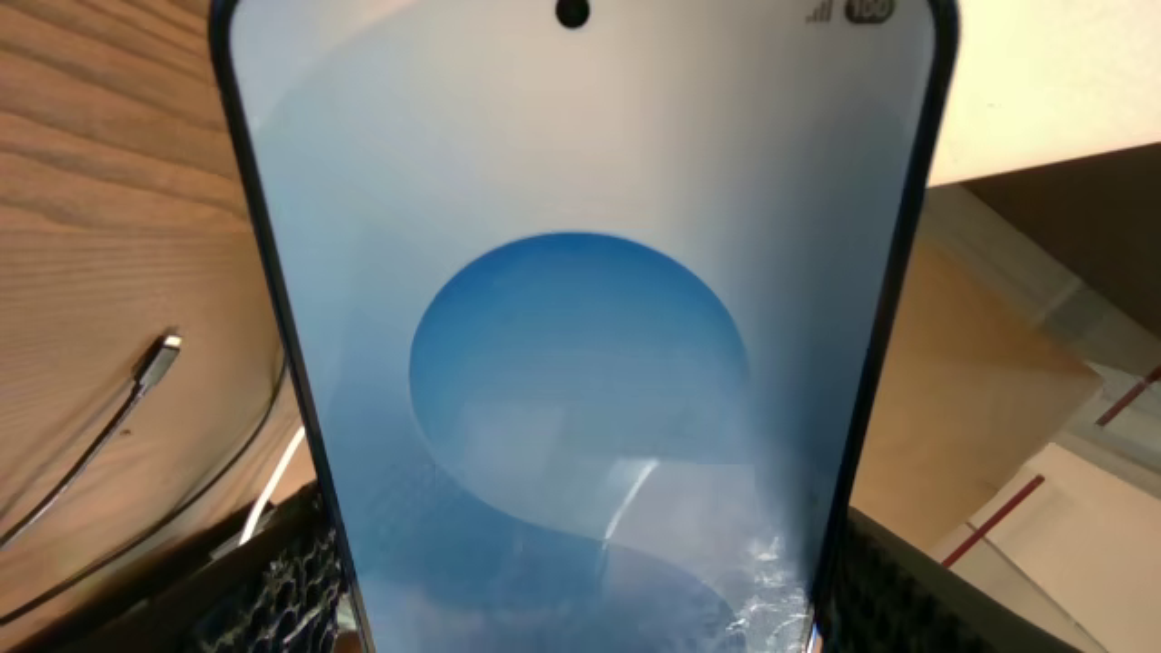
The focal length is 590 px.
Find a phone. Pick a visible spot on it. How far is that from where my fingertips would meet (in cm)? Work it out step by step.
Where the fingertips would meet: pixel (578, 535), depth ≈ 9.5 cm
Phone: pixel (586, 189), depth ≈ 6.7 cm
Forward = object depth − fingertip depth = 6.7 − 9.5 = -2.8 cm
Right of the fingertips ≈ 0.1 cm
Down from the fingertips ≈ -4.9 cm
Distance = √(forward² + right² + down²) = √((-2.8)² + 0.1² + (-4.9)²) = 5.6 cm
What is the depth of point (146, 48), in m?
0.186
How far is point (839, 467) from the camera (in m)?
0.080
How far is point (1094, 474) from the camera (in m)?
2.583
